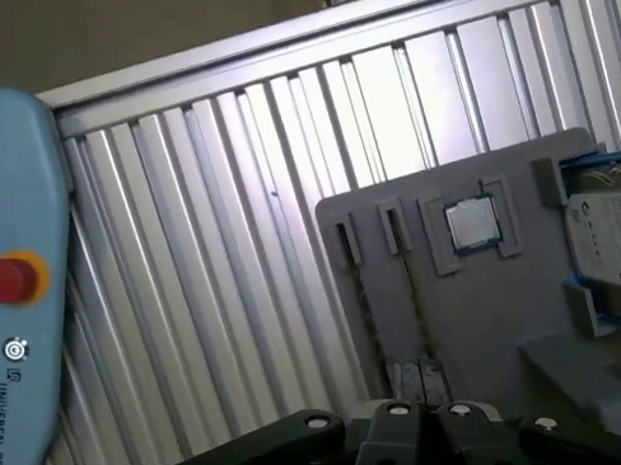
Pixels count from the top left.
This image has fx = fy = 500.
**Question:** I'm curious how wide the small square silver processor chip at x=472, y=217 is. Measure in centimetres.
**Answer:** 3.2 cm

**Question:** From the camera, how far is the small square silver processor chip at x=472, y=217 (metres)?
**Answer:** 0.353 m

